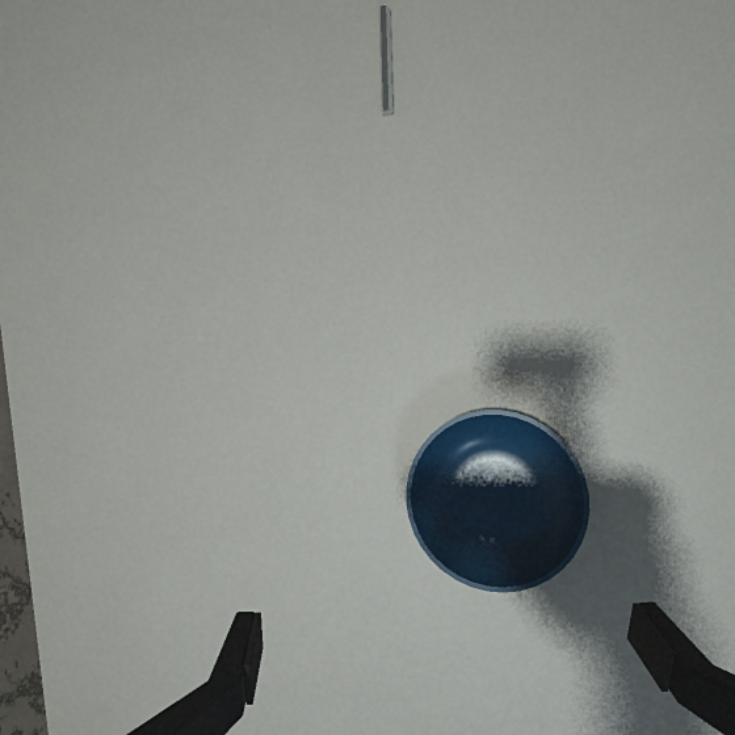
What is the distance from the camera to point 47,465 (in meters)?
0.438

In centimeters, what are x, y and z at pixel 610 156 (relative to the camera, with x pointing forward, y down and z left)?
(35.5, -13.7, -15.8)

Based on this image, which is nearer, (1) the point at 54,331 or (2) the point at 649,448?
(2) the point at 649,448

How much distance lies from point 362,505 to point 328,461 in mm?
38

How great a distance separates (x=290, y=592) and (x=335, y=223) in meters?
0.262

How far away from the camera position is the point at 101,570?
0.414m

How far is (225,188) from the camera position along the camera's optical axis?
1.401 ft

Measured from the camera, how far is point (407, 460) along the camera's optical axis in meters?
0.365

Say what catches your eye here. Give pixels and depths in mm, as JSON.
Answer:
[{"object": "bowl", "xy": [498, 500], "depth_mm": 343}]

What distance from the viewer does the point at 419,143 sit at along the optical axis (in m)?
0.390

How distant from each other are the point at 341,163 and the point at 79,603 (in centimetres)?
38.7

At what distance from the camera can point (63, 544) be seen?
0.425 metres

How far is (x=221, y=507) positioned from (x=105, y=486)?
10.1 cm

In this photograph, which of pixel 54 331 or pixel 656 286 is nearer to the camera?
pixel 656 286

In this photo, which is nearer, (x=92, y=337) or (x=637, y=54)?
(x=637, y=54)

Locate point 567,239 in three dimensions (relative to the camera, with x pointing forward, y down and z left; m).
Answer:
(0.355, -0.083, -0.130)

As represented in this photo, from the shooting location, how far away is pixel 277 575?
1.240 feet

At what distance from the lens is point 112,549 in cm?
41.4
